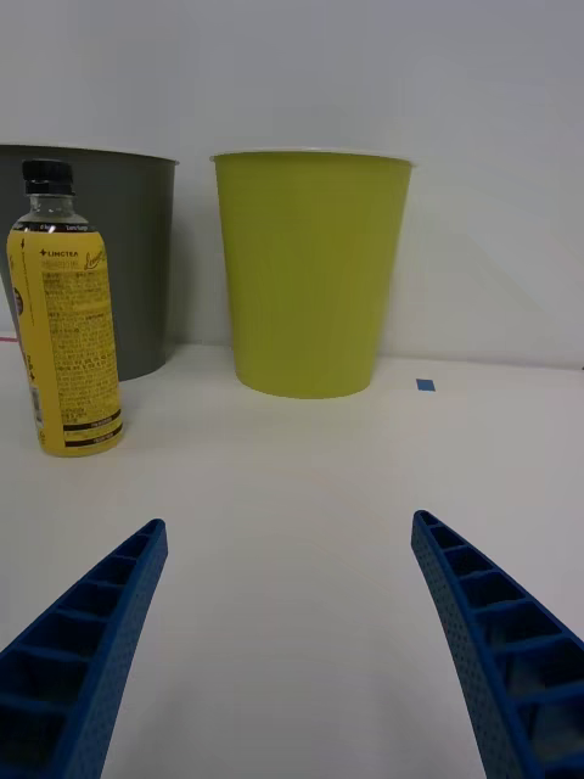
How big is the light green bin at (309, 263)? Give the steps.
Real size ≈ 22.8 cm
Edge pixels: (312, 151), (312, 397)
Size in the image = 397 - 151 = 246 px
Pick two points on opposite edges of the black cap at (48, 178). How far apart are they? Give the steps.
Real size ≈ 2.1 cm
Edge pixels: (48, 160), (48, 194)
Size in the image = 194 - 160 = 34 px
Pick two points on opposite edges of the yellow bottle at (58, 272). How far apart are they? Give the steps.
Real size ≈ 20.5 cm
Edge pixels: (42, 159), (86, 454)
Size in the image = sqrt((86 - 42)^2 + (454 - 159)^2) = 298 px
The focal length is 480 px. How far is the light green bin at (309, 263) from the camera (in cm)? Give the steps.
Depth = focal length * real size / size in the image = 480 * 22.8 / 246 = 44.5 cm
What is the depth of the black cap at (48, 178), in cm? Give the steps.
Depth = focal length * real size / size in the image = 480 * 2.1 / 34 = 29.6 cm
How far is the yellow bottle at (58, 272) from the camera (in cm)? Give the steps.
Depth = focal length * real size / size in the image = 480 * 20.5 / 298 = 33.0 cm
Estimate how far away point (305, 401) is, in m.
0.489
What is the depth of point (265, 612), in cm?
23.3
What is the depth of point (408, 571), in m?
0.262
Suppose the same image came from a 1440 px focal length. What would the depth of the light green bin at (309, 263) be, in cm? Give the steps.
Depth = focal length * real size / size in the image = 1440 * 22.8 / 246 = 133.5 cm
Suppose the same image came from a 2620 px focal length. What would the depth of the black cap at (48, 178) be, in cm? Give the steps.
Depth = focal length * real size / size in the image = 2620 * 2.1 / 34 = 161.8 cm
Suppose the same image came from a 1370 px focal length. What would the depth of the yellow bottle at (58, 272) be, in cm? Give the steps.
Depth = focal length * real size / size in the image = 1370 * 20.5 / 298 = 94.2 cm
